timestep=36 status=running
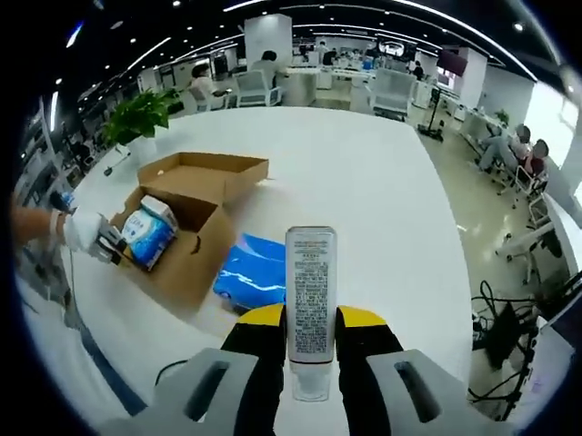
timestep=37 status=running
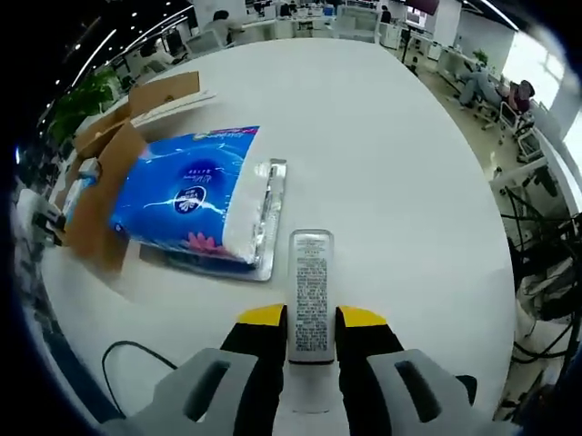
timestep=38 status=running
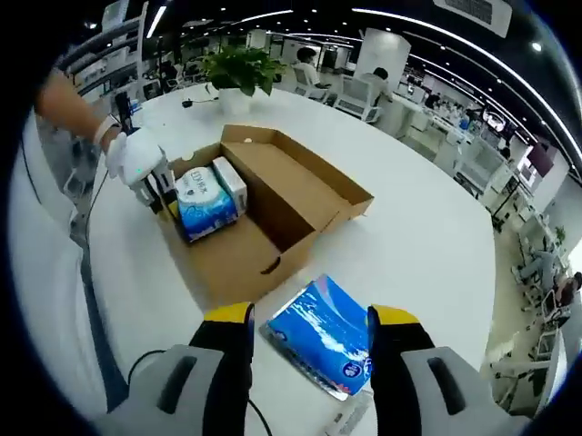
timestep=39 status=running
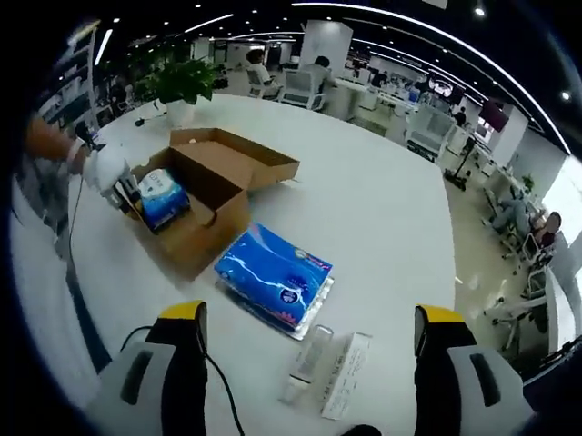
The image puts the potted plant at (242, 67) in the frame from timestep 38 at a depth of 52.0 centimeters.
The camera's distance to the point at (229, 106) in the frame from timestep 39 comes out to 86.6 centimeters.
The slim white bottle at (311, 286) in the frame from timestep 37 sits 10.8 centimeters from the camera.
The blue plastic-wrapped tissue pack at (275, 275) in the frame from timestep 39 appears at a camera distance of 22.8 centimeters.
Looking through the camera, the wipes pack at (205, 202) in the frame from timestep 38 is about 28.1 centimeters away.
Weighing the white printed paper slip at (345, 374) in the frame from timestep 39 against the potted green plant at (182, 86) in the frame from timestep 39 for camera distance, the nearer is the white printed paper slip.
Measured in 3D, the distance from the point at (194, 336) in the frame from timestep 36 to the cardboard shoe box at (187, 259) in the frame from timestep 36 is 13.1 centimeters.
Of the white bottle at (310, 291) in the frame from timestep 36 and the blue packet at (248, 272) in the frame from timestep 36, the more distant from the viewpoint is the blue packet.
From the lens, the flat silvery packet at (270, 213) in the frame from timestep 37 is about 15.5 centimeters away.
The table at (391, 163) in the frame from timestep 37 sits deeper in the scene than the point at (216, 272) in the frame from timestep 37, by 4.4 centimeters.
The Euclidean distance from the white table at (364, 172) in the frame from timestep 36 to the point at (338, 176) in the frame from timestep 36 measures 7.4 centimeters.
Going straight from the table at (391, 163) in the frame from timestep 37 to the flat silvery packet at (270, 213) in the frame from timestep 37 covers 13.6 centimeters.
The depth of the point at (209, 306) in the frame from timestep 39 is 24.5 centimeters.
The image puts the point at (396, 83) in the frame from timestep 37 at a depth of 28.5 centimeters.
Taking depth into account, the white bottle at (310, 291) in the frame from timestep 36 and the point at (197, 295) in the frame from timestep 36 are 23.7 centimeters apart.
